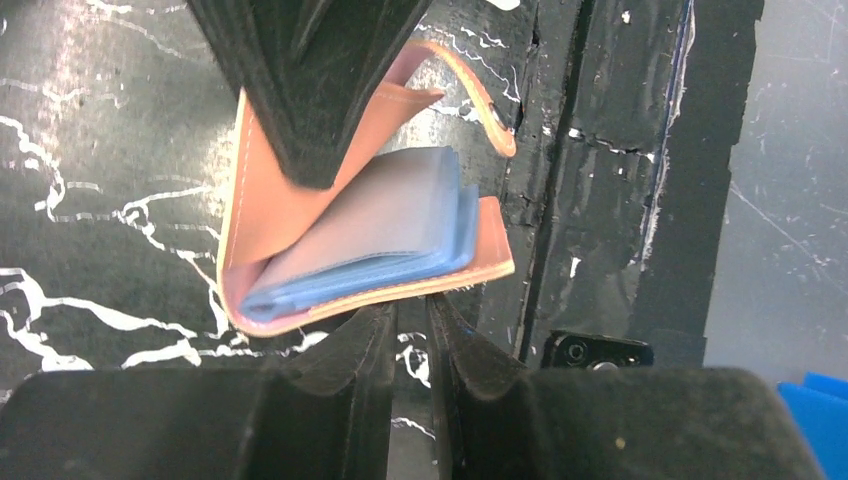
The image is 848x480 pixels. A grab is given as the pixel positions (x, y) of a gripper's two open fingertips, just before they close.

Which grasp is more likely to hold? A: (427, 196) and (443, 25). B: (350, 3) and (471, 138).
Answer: A

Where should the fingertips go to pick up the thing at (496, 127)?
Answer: [[391, 27], [491, 192]]

